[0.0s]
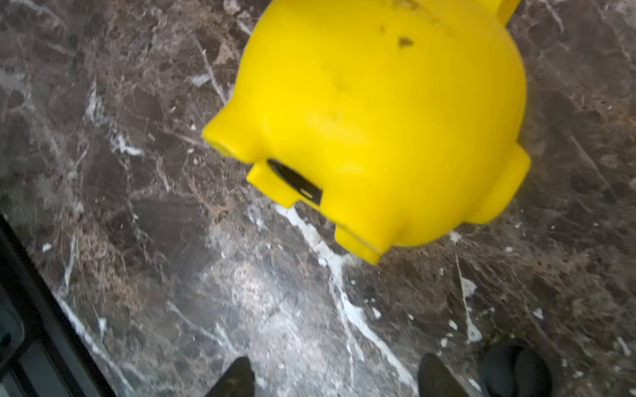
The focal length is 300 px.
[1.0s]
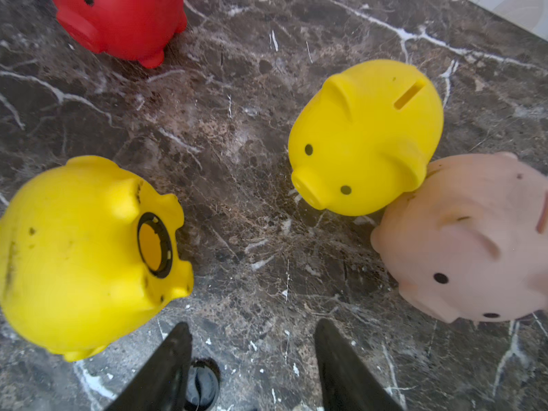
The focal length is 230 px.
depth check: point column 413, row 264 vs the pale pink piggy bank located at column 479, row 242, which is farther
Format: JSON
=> {"answer": "point column 413, row 264"}
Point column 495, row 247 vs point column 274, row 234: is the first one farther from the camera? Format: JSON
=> {"answer": false}
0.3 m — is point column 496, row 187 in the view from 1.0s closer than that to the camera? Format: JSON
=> {"answer": true}
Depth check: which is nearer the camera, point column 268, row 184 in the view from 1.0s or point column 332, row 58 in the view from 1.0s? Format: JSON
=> {"answer": "point column 268, row 184 in the view from 1.0s"}
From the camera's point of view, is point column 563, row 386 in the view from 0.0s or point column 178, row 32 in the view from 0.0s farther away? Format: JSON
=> {"answer": "point column 178, row 32 in the view from 0.0s"}
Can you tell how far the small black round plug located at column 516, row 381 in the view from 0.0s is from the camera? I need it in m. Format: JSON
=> {"answer_m": 0.145}
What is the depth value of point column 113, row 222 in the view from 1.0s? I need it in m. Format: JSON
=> {"answer_m": 0.119}
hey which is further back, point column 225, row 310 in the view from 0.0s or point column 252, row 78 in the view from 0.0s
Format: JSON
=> {"answer": "point column 225, row 310 in the view from 0.0s"}
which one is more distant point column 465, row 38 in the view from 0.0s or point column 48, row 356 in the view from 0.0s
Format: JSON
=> {"answer": "point column 48, row 356 in the view from 0.0s"}
